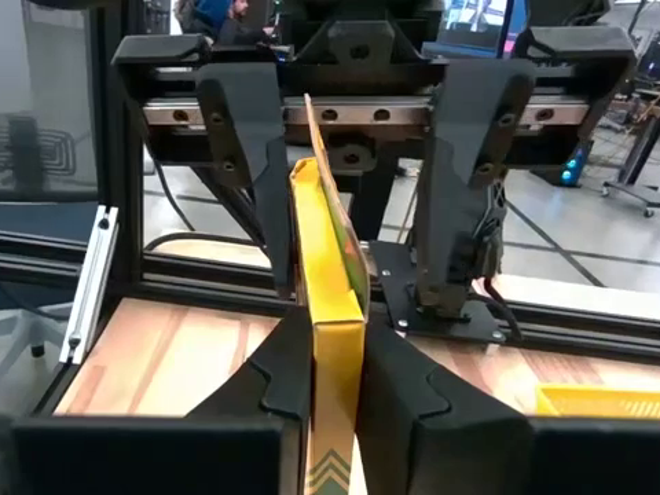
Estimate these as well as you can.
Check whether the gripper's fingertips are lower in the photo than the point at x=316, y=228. Yes
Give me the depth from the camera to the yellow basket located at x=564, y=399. 0.38m
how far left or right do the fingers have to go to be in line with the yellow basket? Right: 0.23m
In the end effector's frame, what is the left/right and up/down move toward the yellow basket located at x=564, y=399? Right: 0.23m, down: 0.20m
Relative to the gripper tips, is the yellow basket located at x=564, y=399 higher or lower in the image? Lower
